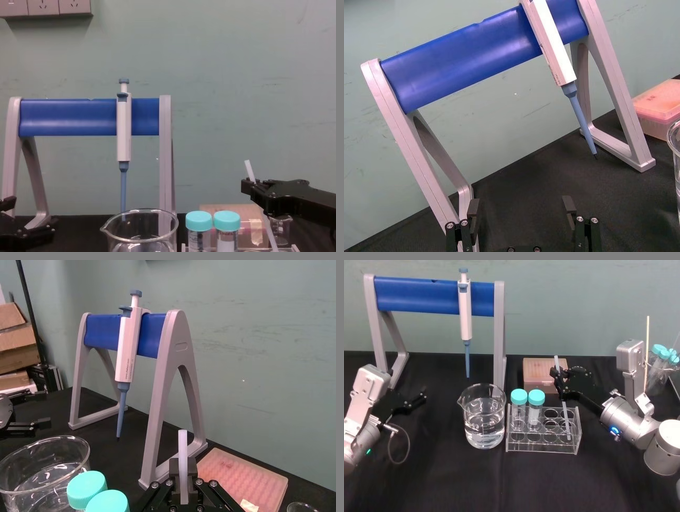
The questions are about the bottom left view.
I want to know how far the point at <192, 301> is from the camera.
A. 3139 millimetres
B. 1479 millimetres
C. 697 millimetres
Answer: C.
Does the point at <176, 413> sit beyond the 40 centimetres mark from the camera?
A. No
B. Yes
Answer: B.
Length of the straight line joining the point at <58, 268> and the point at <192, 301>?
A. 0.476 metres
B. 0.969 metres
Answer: B.
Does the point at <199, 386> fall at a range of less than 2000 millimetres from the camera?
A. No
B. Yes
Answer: B.
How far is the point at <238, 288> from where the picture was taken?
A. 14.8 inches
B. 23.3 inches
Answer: B.
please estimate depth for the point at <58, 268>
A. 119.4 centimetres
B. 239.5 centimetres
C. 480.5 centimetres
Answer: A.
